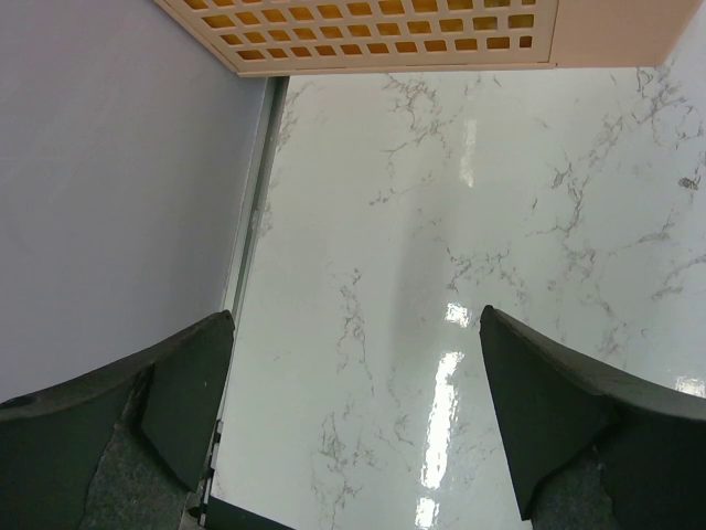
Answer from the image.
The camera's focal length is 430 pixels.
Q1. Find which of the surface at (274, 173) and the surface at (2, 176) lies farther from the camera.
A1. The surface at (274, 173) lies farther out.

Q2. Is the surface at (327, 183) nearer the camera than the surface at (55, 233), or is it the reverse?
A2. The surface at (55, 233) is closest.

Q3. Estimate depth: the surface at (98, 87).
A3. About 0.264 m from the camera.

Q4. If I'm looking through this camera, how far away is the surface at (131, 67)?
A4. Looks like 0.283 m.

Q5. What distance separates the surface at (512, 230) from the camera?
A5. 0.290 m, roughly.

